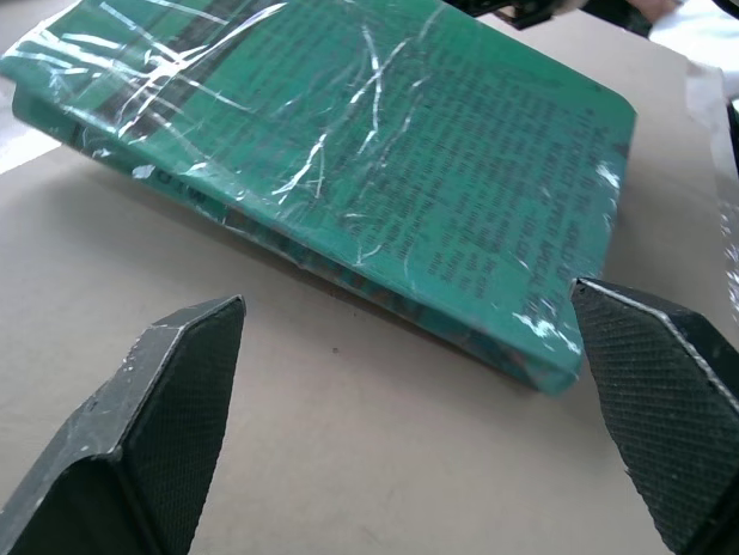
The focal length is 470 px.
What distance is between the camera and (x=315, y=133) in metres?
0.19

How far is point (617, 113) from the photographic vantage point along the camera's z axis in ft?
0.78

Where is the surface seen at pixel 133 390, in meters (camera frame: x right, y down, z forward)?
(-0.032, 0.015, 0.064)

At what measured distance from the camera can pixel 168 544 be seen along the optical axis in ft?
0.21

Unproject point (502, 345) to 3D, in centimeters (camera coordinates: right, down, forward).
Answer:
(4.6, 2.4, 16.4)

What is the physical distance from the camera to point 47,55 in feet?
0.57

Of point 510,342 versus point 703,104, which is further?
point 703,104

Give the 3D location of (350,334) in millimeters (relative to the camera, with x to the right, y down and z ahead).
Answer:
(-7, 21, 177)

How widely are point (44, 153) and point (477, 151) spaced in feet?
0.59

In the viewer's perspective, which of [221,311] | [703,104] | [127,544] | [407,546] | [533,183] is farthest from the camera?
[703,104]

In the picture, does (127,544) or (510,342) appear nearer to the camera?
(127,544)

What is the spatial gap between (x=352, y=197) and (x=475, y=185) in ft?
0.17

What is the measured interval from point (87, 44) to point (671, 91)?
0.41 m

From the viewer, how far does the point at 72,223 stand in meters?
0.18

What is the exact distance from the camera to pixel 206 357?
0.261 feet

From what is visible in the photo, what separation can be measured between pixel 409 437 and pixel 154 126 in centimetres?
14.3

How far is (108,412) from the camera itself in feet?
0.20

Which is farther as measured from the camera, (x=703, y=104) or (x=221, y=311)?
(x=703, y=104)

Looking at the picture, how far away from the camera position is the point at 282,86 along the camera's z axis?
0.19 meters

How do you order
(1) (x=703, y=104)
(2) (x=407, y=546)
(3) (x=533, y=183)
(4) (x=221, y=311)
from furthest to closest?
(1) (x=703, y=104) > (3) (x=533, y=183) > (2) (x=407, y=546) > (4) (x=221, y=311)

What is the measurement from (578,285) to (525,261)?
81mm

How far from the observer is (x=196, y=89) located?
0.599ft

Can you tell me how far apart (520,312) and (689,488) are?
0.10 m
